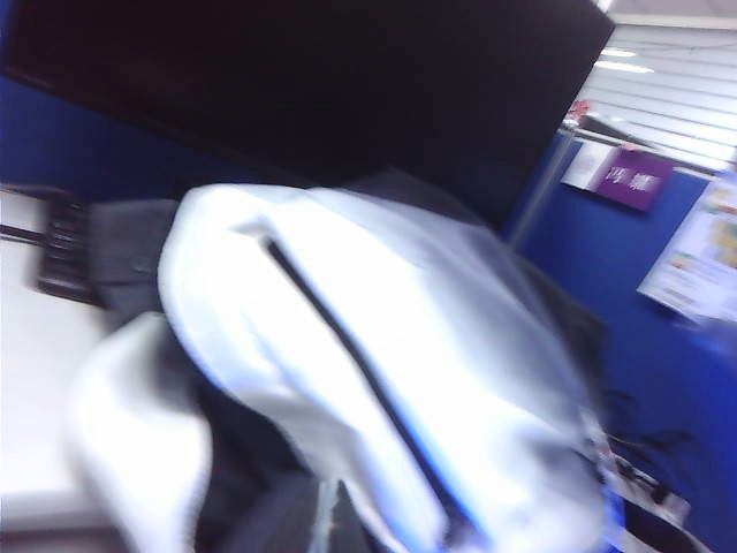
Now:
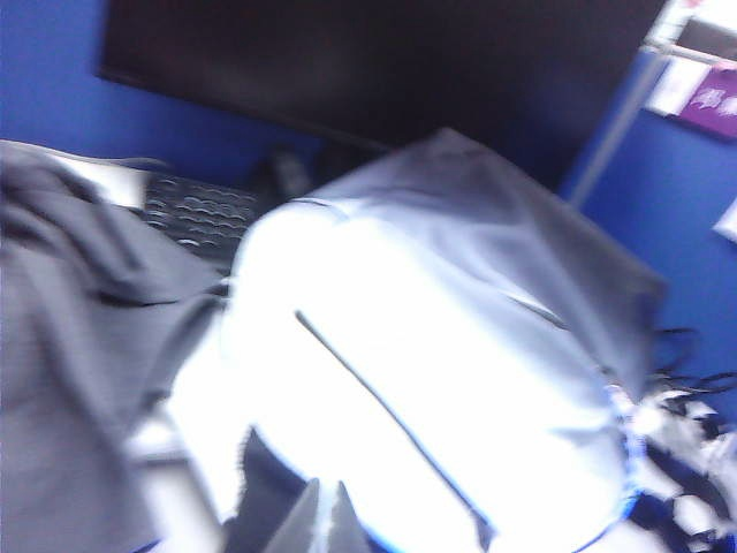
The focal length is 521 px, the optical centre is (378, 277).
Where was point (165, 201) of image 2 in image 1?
[73, 225]
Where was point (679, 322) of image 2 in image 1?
[613, 383]
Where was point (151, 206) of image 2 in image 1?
[57, 231]
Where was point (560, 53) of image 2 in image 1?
[497, 113]
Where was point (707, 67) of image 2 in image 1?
[615, 148]
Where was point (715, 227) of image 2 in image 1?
[640, 289]
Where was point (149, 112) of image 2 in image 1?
[62, 136]
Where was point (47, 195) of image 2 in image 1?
out of view
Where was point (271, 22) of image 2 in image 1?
[216, 42]
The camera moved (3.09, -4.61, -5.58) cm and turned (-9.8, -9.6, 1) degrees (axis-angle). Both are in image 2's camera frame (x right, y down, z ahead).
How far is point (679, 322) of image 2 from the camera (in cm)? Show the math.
Same point in image 1: (613, 383)
Lens distortion: small
With the camera's turn undone = (613, 383) rotated by (9.8, 9.6, -1) degrees = (723, 293)
Shift in x = 723 − 679 = 44 px
Pixels from centre = 723 − 378 = 345 px
Depth = (focal length × move right − pixels from centre × move ahead) ÷ shift = (521 × 3.09 − 345 × (-5.58)) ÷ 44 = (1609.89 − (-1925.1)) ÷ 44 = 3534.99 ÷ 44 = 80.3 cm
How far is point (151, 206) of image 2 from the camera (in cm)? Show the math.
Same point in image 1: (57, 231)
Lens distortion: small
With the camera's turn undone = (57, 231) rotated by (9.8, 9.6, -1) degrees = (159, 151)
Shift in y = 151 − 206 = -55 px
Pixels from centre = 151 − 277 = -126 px
Depth = (focal length × move down − pixels from centre × move ahead) ÷ shift = (521 × (-4.61) − (-126) × (-5.58)) ÷ (-55) = (-2401.81 − 703.08) ÷ (-55) = -3104.89 ÷ (-55) = 56.5 cm
